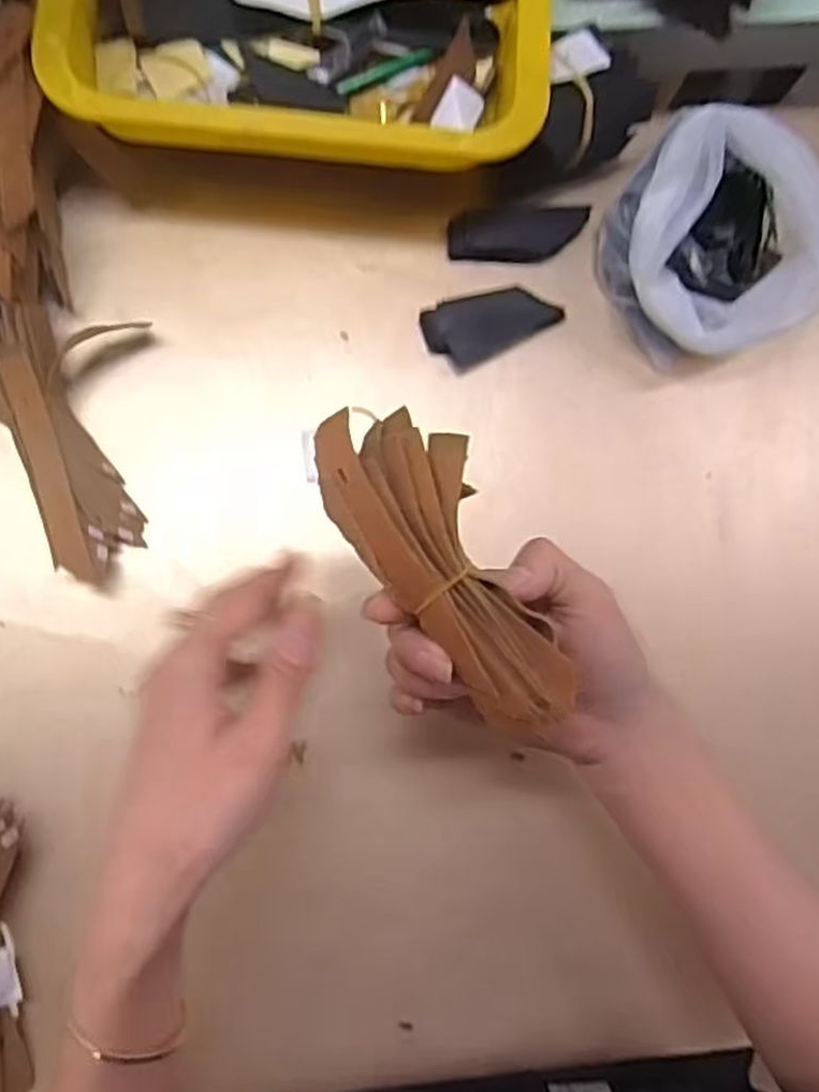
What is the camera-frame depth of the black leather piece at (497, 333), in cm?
45.1
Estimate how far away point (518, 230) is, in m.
0.446
